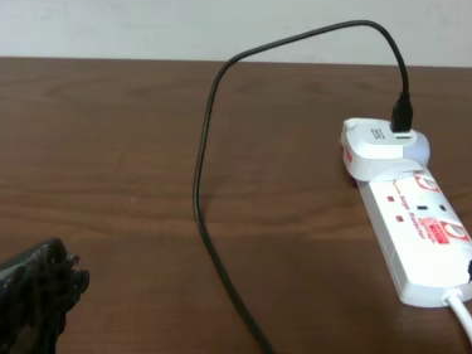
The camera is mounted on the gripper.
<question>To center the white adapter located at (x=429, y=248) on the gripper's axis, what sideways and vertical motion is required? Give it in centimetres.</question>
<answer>11.2 centimeters right; 12.6 centimeters down</answer>
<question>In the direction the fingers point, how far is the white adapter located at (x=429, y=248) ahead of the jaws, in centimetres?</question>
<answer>Approx. 15.2 centimeters</answer>
